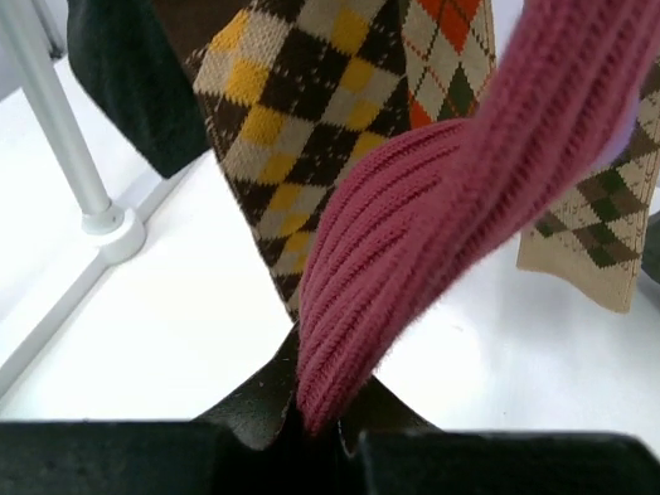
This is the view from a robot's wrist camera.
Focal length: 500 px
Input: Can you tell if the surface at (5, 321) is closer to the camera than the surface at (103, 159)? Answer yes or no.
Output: Yes
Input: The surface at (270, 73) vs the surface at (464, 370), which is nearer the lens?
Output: The surface at (270, 73)
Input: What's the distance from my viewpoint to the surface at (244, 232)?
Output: 463 mm
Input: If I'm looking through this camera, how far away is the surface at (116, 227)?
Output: 429 mm
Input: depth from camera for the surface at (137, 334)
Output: 388 mm
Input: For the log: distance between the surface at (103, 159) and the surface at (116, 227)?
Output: 144 mm
